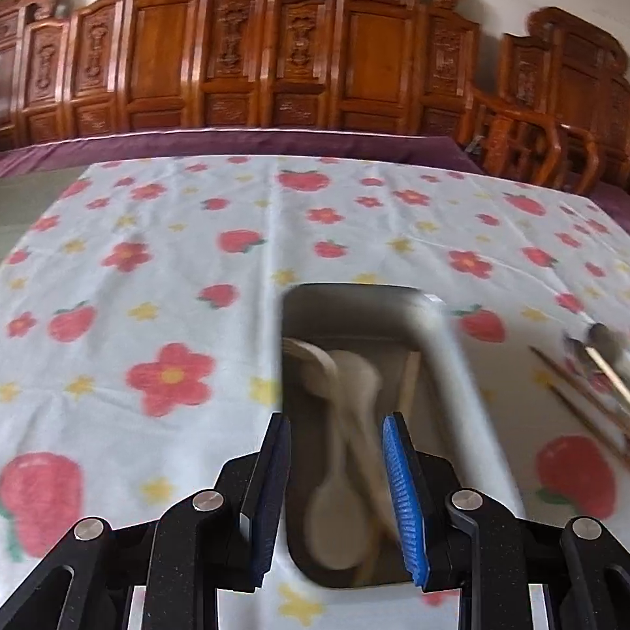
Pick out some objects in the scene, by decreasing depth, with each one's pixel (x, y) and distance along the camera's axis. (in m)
1. carved wooden armchair: [506, 141]; 0.958 m
2. wooden chopstick: [410, 374]; 0.310 m
3. white spoon: [361, 382]; 0.275 m
4. gray metal tray: [449, 419]; 0.273 m
5. white spoon: [337, 527]; 0.201 m

